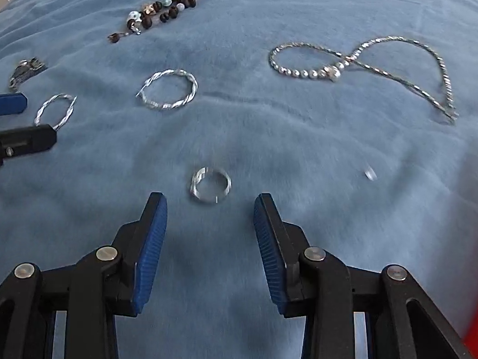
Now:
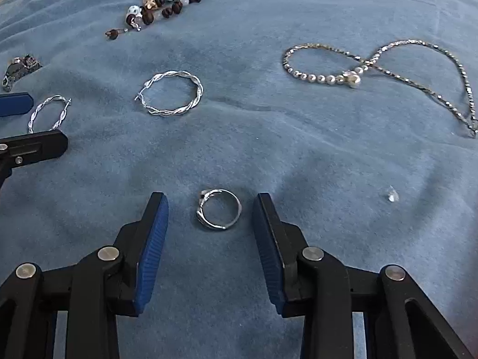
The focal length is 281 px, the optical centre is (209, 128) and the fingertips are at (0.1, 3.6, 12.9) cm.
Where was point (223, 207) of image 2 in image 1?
[215, 184]
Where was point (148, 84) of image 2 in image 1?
[148, 82]
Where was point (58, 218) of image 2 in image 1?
[68, 204]
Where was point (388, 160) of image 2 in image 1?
[365, 143]
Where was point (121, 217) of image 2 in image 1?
[124, 201]
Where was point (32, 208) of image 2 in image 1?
[42, 196]
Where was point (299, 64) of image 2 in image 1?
[284, 61]
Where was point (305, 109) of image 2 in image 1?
[289, 100]
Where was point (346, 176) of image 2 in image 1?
[327, 155]
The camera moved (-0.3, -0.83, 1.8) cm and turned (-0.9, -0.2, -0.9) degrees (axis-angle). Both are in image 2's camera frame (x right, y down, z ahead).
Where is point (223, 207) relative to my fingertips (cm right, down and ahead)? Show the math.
Match in image 1: (215, 184)
Lens distortion: small
Without the rotation = (215, 184) rotated by (0.9, 0.2, 0.9) degrees = (215, 180)
Disparity in y = 180 - 207 = -27 px
Pixels from centre = 180 - 128 = 52 px
Depth = (focal length * move down - pixels from centre * move ahead) / disparity = (281 * (-0.83) - 52 * 1.8) / (-27) = (-233.23 - 93.6) / (-27) = -326.83 / (-27) = 12.1 cm
Right of the camera = (x - centre x) * depth / focal length = (223 - 209) * 12.1 / 281 = 0.6 cm
Down from the camera = (y - centre y) * depth / focal length = (207 - 128) * 12.1 / 281 = 3.4 cm
Offset = (right, down, depth) - fingertips = (0.6, 3.4, 12.1) - (0.1, 3.6, 12.9) = (0.5, -0.2, -0.8) cm
Would closing now pinch that exact spot? yes
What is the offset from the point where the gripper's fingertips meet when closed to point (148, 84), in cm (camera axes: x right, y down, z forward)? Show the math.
Match in image 1: (148, 82)
Lens distortion: small
Without the rotation = (148, 82) rotated by (0.9, 0.2, 0.9) degrees = (150, 77)
Disparity in y = 77 - 84 = -7 px, too small to triangulate
Estimated depth ~ 17.9 cm
Right of the camera = (x - centre x) * depth / focal length = (148 - 209) * 17.9 / 281 = -3.9 cm
Down from the camera = (y - centre y) * depth / focal length = (84 - 128) * 17.9 / 281 = -2.8 cm
Offset = (right, down, depth) - fingertips = (-3.9, -2.8, 17.9) - (0.1, 3.6, 12.9) = (-4.0, -6.4, 5.0) cm
Would closing now pinch that exact spot? no
